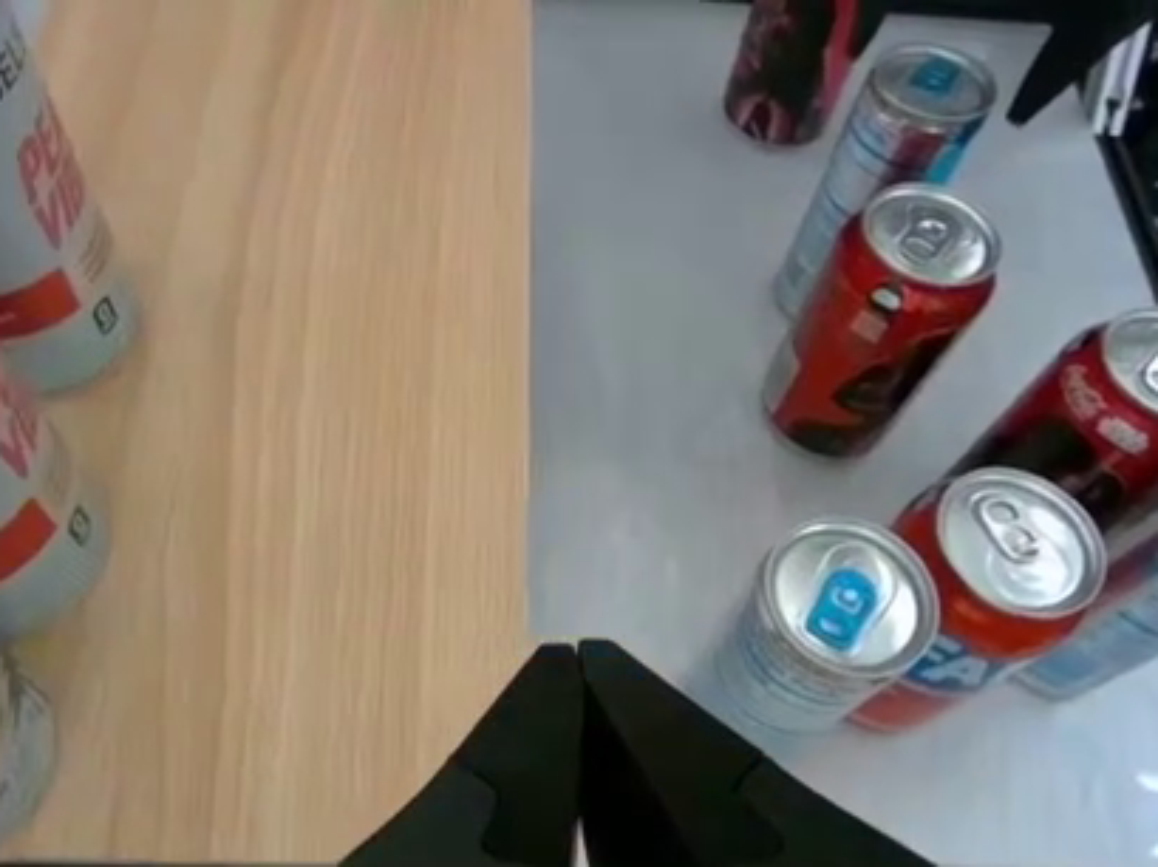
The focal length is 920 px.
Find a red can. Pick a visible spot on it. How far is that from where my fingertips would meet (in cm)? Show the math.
Where the fingertips would meet: pixel (566, 679), depth ~ 11.0 cm
Red can: pixel (904, 293), depth ~ 35.3 cm
Ahead = object depth - fingertip depth = 35.3 - 11.0 = 24.3 cm
Right of the fingertips ~ 15.4 cm
Down from the fingertips ~ -10.6 cm
Straight-line distance = sqrt(ahead**2 + right**2 + down**2) = sqrt(24.3**2 + 15.4**2 + (-10.6)**2) = 30.7 cm
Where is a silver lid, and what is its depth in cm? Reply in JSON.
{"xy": [1017, 534], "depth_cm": 29.8}
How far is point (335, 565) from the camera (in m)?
0.25
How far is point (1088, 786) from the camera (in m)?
0.38
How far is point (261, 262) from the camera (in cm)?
30.4
